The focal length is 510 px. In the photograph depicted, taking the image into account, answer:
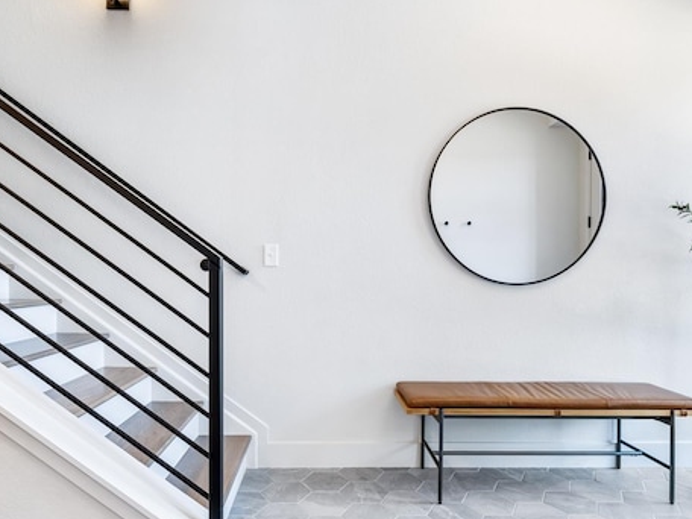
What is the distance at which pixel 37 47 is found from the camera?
2666 millimetres

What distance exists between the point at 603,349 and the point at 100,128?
288cm

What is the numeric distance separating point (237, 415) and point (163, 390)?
16.2 inches

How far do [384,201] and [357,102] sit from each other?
53cm

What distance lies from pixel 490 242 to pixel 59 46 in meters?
2.45

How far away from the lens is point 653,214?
2726 millimetres

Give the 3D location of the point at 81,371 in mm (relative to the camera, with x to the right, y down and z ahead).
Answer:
(-1177, 497, 2267)

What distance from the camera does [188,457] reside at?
2.14 m

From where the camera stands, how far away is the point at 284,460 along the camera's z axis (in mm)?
2646

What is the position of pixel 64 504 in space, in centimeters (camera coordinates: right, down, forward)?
(-82, 72, 148)

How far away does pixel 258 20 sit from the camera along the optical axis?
269 centimetres

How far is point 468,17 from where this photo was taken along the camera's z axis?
2709mm

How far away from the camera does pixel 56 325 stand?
262 centimetres

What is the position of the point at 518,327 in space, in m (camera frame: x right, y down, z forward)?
(0.92, 0.36, 2.72)

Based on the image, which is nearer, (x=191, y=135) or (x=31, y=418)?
(x=31, y=418)

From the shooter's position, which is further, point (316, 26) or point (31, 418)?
point (316, 26)

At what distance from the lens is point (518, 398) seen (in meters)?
2.32

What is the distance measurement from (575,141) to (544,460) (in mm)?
1685

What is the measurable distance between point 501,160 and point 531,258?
21.4 inches

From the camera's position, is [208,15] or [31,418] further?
[208,15]

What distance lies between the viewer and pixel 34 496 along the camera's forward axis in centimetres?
148
